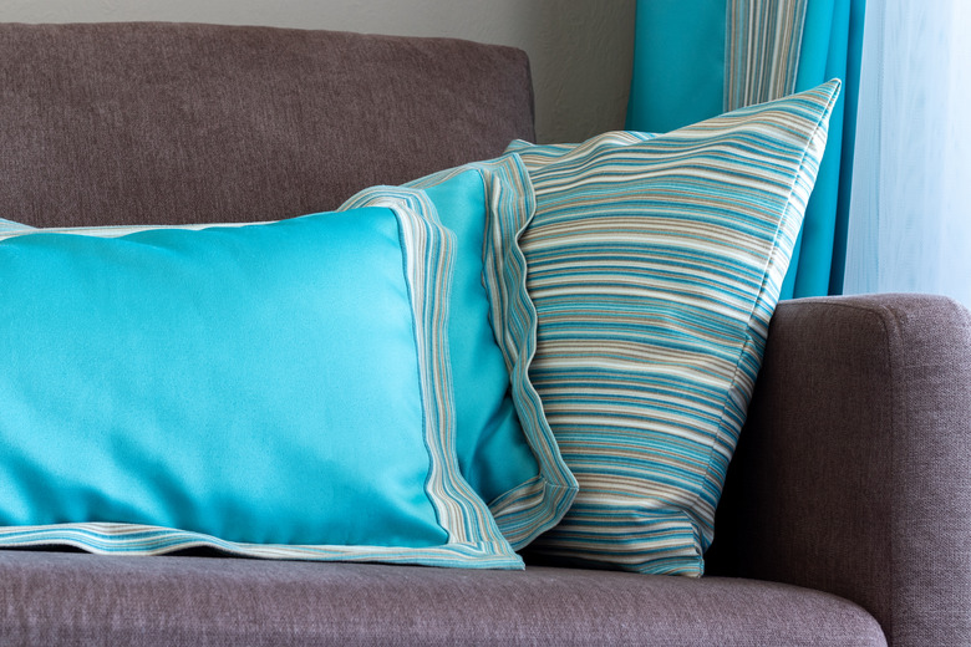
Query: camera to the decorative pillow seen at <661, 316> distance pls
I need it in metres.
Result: 1.35m
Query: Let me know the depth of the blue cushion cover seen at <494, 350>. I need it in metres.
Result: 1.44m
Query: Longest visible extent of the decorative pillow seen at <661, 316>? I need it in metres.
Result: 0.42m
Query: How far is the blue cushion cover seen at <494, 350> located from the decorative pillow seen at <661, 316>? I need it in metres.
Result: 0.18m
